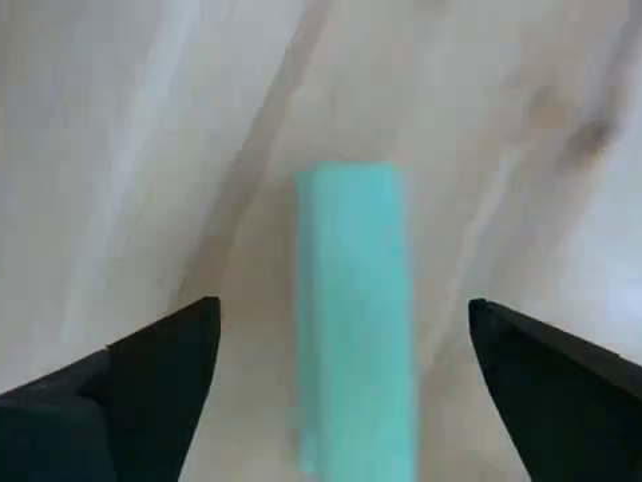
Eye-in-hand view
[INFO] depth at the stapler @ (353, 315): 167 mm
[INFO] lateral correction for the stapler @ (353, 315): 7 mm to the right
